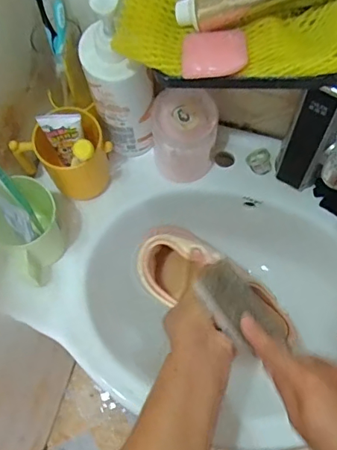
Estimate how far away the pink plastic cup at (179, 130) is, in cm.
62.8
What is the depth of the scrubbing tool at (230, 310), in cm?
46.2
